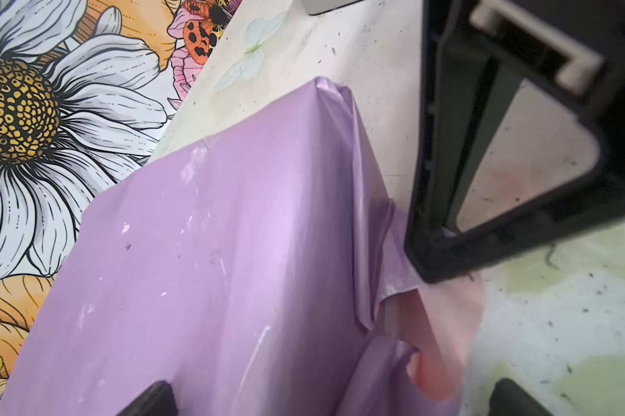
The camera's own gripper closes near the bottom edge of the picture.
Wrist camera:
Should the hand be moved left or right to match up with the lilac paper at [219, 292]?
Left
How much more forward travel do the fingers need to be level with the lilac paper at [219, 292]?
Approximately 3cm
